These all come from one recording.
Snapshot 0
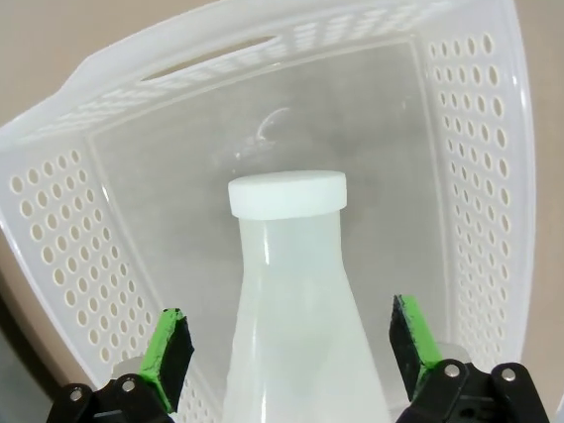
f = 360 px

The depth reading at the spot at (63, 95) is 0.106 m.
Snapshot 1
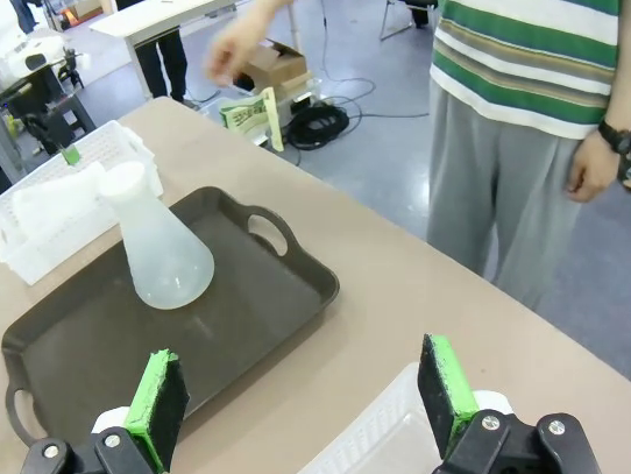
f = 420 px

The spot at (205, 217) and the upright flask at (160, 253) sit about 0.171 m from each other.
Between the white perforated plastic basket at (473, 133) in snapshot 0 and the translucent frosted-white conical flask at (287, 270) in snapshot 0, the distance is 0.100 m.
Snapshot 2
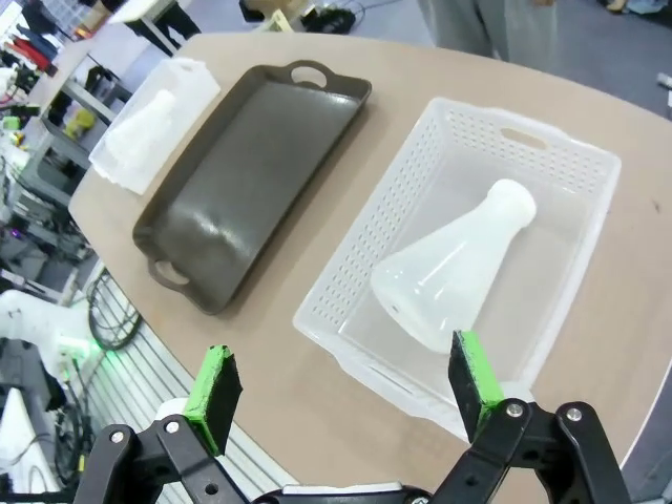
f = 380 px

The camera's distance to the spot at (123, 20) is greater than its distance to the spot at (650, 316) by 1.236 m.
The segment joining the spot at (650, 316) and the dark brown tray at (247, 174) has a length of 0.559 m.
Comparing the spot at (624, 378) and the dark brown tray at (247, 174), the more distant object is the dark brown tray at (247, 174).
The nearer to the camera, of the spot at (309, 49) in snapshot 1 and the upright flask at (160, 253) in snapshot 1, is the upright flask at (160, 253) in snapshot 1.
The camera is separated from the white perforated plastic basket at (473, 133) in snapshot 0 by 0.139 m.
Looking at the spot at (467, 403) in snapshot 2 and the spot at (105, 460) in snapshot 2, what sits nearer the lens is the spot at (105, 460) in snapshot 2.
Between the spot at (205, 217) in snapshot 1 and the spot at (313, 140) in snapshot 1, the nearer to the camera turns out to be the spot at (205, 217) in snapshot 1.
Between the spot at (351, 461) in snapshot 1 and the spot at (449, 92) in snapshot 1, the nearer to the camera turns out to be the spot at (351, 461) in snapshot 1.
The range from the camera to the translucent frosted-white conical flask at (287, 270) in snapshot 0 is 0.148 m.
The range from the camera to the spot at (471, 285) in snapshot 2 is 0.311 m.
